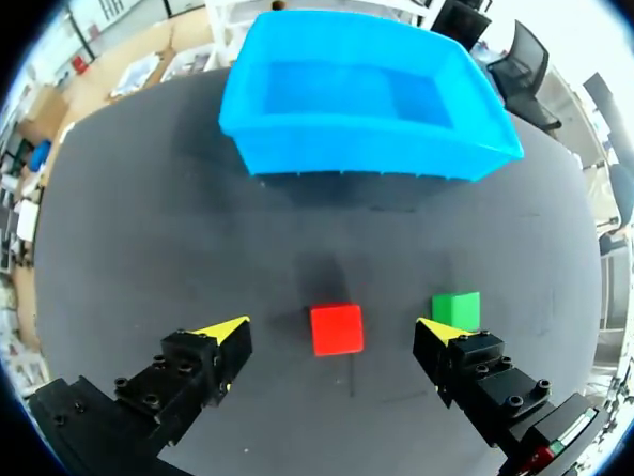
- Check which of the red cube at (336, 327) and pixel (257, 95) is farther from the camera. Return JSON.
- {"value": "pixel (257, 95)"}
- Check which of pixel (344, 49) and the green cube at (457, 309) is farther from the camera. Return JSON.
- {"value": "pixel (344, 49)"}
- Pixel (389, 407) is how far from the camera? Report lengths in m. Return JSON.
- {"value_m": 0.143}
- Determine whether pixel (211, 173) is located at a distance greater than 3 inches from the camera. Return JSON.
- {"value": true}
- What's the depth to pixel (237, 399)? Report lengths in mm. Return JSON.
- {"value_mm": 136}
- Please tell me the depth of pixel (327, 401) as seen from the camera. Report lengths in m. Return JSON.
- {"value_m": 0.142}
